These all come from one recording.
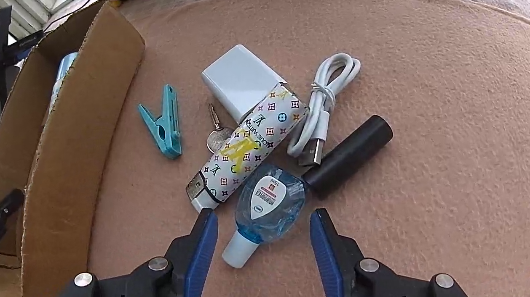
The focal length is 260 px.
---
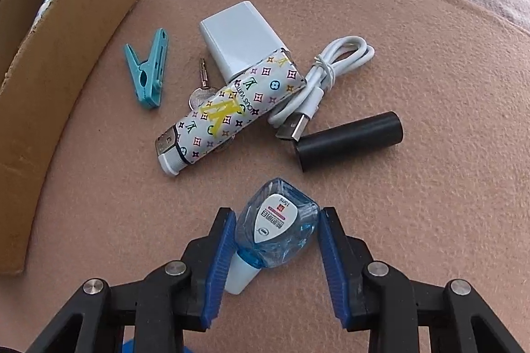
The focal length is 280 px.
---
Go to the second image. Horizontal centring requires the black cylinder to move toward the left.
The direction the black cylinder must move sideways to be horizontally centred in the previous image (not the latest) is left.
